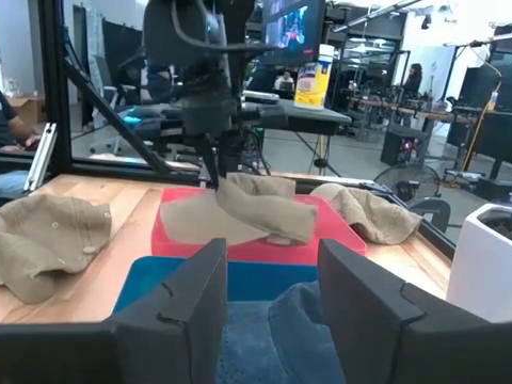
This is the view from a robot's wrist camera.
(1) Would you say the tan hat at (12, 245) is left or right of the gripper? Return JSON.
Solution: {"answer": "left"}
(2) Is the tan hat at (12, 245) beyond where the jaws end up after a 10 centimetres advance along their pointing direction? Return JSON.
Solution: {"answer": true}
